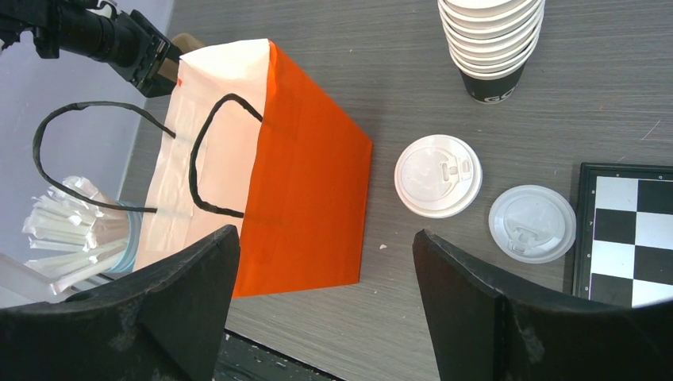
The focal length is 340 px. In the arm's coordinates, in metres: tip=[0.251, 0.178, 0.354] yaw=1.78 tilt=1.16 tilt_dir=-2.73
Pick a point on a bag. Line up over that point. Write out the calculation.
Bag: pixel (276, 172)
Spot straight below the gripper: (435, 265)
Gap right in the image ~ -0.093 m
Gap up in the image ~ 0.070 m
Image right, in the arm's axes = (cos(yaw), sin(yaw)) = (cos(1.78), sin(1.78)) = (-0.208, 0.978)
Image up, in the arm's axes = (-sin(yaw), cos(yaw)) = (-0.978, -0.208)
Move = gap right * image right + gap up * image up = -0.093 * (-0.208, 0.978) + 0.070 * (-0.978, -0.208) = (-0.049, -0.106) m
Target = tip + move = (0.251, 0.178) + (-0.049, -0.106) = (0.202, 0.072) m
Distance to move = sqrt((-0.049)**2 + (-0.106)**2) = 0.117 m
Lined up before the move (within 0.02 m)? 0.117 >= 0.02, so no
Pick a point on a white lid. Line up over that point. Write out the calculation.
White lid: pixel (438, 168)
Spot straight below the gripper: (435, 265)
Gap right in the image ~ 0.025 m
Gap up in the image ~ 0.095 m
Image right, in the arm's axes = (cos(yaw), sin(yaw)) = (cos(1.78), sin(1.78)) = (-0.208, 0.978)
Image up, in the arm's axes = (-sin(yaw), cos(yaw)) = (-0.978, -0.208)
Move = gap right * image right + gap up * image up = 0.025 * (-0.208, 0.978) + 0.095 * (-0.978, -0.208) = (-0.098, 0.005) m
Target = tip + move = (0.251, 0.178) + (-0.098, 0.005) = (0.153, 0.183) m
Distance to move = sqrt((-0.098)**2 + 0.005**2) = 0.098 m
Lined up before the move (within 0.02 m)? 0.098 >= 0.02, so no
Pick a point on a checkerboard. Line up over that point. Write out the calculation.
Checkerboard: pixel (624, 252)
Spot straight below the gripper: (435, 265)
Gap right in the image ~ 0.198 m
Gap up in the image ~ 0.010 m
Image right, in the arm's axes = (cos(yaw), sin(yaw)) = (cos(1.78), sin(1.78)) = (-0.208, 0.978)
Image up, in the arm's axes = (-sin(yaw), cos(yaw)) = (-0.978, -0.208)
Move = gap right * image right + gap up * image up = 0.198 * (-0.208, 0.978) + 0.010 * (-0.978, -0.208) = (-0.051, 0.192) m
Target = tip + move = (0.251, 0.178) + (-0.051, 0.192) = (0.200, 0.370) m
Distance to move = sqrt((-0.051)**2 + 0.192**2) = 0.199 m
Lined up before the move (within 0.02 m)? 0.199 >= 0.02, so no
